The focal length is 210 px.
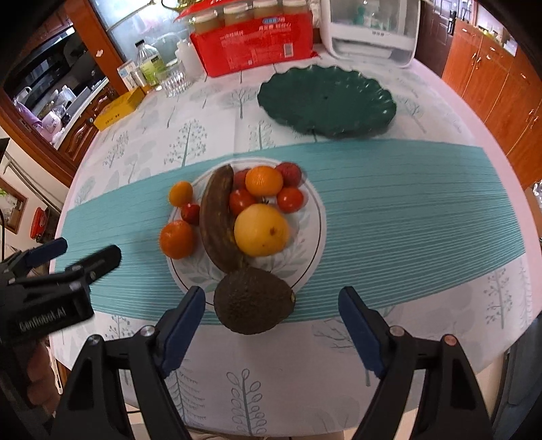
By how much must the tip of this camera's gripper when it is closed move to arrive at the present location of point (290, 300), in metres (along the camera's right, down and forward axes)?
(0.015, 0.023, 0.045)

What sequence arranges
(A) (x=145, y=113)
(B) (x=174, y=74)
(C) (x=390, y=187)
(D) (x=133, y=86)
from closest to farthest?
(C) (x=390, y=187)
(B) (x=174, y=74)
(A) (x=145, y=113)
(D) (x=133, y=86)

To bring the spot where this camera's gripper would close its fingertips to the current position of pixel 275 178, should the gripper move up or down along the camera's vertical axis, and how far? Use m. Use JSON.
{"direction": "up", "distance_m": 0.092}

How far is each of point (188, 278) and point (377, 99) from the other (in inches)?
16.17

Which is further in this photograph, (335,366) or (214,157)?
(214,157)

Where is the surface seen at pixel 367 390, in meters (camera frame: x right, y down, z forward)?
(0.100, 0.165, 0.151)

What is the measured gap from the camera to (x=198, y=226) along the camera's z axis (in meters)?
0.247

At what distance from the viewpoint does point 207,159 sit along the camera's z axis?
0.291m

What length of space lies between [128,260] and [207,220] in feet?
0.518

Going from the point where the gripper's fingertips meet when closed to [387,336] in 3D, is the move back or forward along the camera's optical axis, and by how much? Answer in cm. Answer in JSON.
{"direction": "back", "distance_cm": 6.0}

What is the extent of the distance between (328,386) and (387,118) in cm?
36.3

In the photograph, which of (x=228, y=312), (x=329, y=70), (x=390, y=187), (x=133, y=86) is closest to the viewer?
(x=228, y=312)

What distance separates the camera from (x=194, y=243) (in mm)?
242

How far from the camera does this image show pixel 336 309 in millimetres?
191

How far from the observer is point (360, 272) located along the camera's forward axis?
0.201 m

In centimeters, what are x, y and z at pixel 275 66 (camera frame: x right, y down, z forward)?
(1.0, -41.7, 39.4)

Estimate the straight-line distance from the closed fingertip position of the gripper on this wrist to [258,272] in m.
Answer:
0.048

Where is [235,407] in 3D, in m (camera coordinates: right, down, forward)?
(-0.040, 0.191, 0.164)

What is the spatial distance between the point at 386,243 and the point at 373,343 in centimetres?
16.5

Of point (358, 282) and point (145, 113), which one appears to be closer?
point (358, 282)

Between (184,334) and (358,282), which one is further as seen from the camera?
(358,282)

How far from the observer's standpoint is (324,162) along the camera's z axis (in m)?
0.257

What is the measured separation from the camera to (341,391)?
157mm

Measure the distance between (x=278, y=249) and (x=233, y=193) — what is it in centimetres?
8.4

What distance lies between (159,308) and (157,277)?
41mm

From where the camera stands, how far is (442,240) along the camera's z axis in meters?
0.193

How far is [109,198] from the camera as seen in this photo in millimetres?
309
